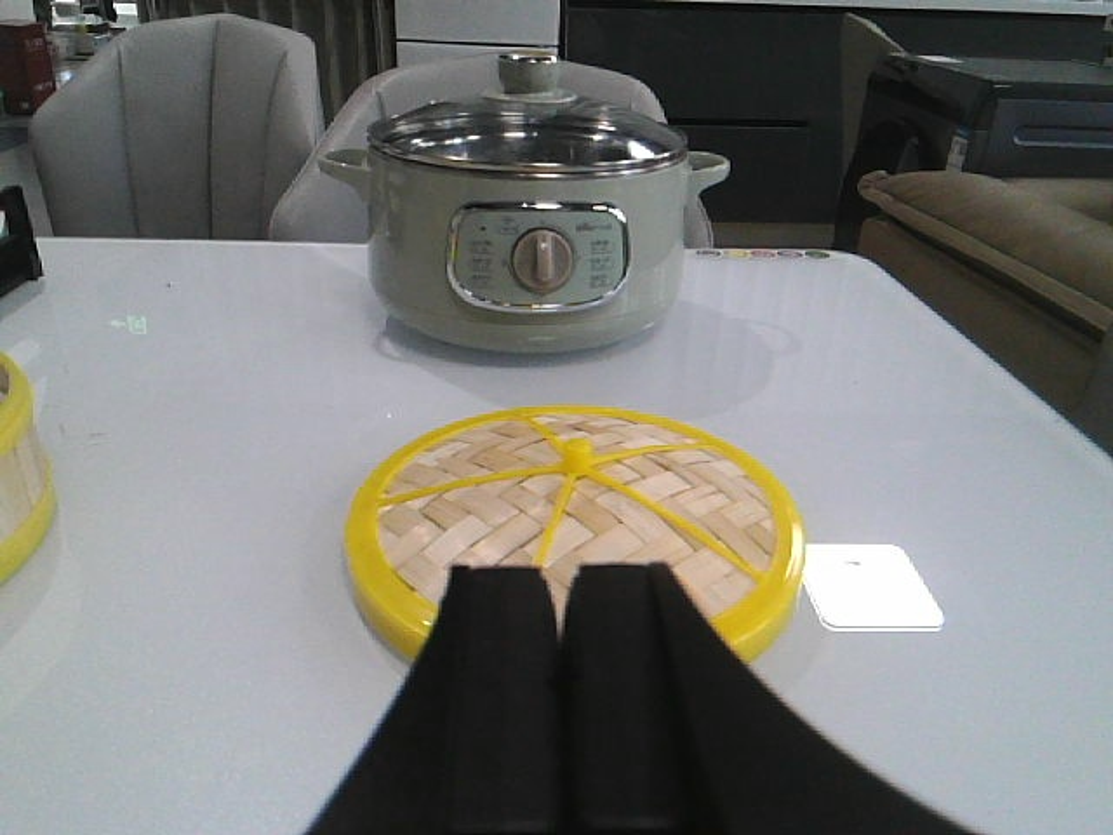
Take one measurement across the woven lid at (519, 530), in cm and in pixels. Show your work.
Real size ≈ 21.5 cm
Edges: (346, 530), (800, 532)
Apparent size = sqrt((800 - 346)^2 + (532 - 530)^2) = 454 px
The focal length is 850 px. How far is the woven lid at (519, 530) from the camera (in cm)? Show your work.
Distance = focal length * real size / apparent size = 850 * 21.5 / 454 = 40.3 cm
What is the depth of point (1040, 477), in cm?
50.3
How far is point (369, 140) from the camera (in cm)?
61.7
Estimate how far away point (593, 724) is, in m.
0.09
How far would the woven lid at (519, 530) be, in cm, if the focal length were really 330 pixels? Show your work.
Distance = focal length * real size / apparent size = 330 * 21.5 / 454 = 15.6 cm
